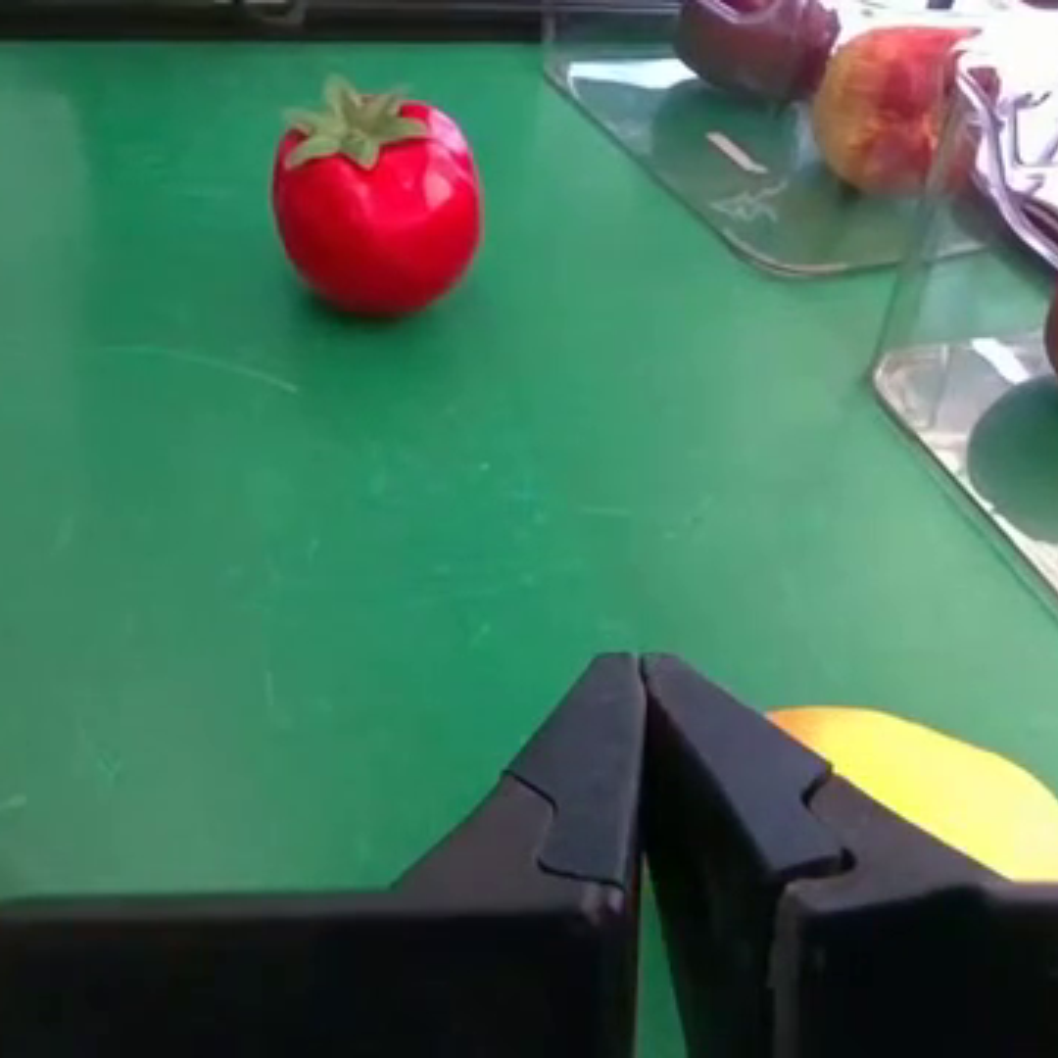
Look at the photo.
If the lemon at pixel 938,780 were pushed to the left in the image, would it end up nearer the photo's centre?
yes

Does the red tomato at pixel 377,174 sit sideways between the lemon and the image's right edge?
no

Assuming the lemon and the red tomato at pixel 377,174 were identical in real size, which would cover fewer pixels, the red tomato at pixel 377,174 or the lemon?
the red tomato

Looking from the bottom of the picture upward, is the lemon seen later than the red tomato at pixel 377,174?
no

